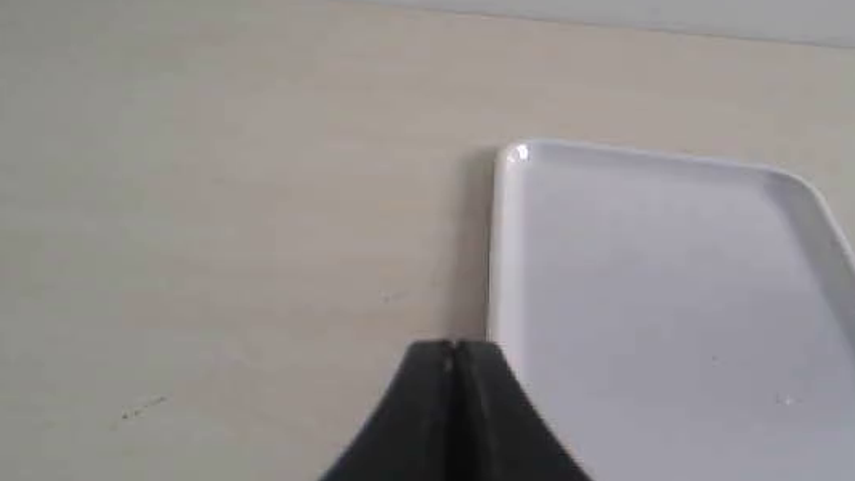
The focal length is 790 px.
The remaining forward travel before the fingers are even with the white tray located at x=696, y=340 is 23cm.
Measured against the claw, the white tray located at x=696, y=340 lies right.
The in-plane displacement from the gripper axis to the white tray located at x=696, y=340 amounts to 11cm to the right and 13cm down.
